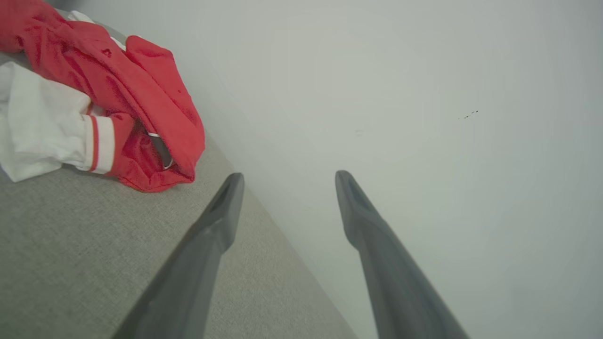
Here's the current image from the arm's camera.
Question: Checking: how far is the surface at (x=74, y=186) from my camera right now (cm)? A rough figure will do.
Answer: 18 centimeters

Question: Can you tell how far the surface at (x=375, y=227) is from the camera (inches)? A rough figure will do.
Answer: 3 inches

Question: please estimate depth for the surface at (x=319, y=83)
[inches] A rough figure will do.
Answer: 22 inches

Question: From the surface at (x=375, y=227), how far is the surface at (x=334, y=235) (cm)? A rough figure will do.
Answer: 65 centimeters

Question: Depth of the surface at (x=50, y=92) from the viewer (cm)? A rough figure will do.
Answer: 17 centimeters

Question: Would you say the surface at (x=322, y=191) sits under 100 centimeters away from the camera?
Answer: yes

